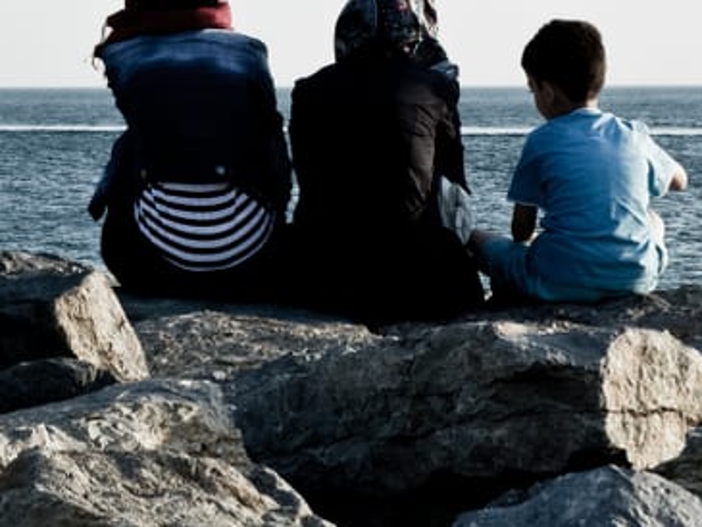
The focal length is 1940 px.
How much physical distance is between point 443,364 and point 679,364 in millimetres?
635

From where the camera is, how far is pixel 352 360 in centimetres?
503

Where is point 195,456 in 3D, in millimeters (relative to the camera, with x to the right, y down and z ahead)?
(-362, 447, 4528)

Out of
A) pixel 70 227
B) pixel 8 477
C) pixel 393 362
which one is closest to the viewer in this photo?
pixel 8 477

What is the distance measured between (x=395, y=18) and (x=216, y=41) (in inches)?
26.8

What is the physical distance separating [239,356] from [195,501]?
6.71ft

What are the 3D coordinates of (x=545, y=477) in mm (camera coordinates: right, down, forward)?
(458, 505, 4689)

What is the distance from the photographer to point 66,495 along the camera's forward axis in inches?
160

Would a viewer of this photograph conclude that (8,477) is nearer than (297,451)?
Yes

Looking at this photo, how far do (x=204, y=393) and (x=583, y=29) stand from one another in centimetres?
248

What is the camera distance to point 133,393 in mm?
4981

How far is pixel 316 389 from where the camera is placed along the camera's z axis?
16.7 ft

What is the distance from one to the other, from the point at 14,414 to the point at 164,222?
2.37 metres

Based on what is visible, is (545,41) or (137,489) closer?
(137,489)

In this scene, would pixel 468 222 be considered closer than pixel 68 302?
No

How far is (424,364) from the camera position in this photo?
16.1 ft

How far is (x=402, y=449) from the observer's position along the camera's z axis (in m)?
4.89

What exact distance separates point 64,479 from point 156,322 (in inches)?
104

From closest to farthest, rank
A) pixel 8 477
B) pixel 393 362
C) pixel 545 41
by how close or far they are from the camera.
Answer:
pixel 8 477 < pixel 393 362 < pixel 545 41

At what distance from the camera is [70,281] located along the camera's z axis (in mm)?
5918

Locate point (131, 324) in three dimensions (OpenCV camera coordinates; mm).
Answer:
(-756, 209, 6687)

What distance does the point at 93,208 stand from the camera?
7.13m

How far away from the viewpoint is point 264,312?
6.99 m
